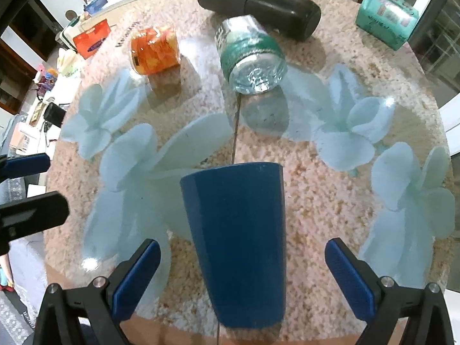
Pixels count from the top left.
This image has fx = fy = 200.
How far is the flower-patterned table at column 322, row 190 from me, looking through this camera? 18.1 centimetres
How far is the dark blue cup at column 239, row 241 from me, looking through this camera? 11.2 centimetres
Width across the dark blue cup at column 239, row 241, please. 6.1 centimetres
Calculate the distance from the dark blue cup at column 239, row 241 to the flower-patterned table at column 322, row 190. 10.8 centimetres
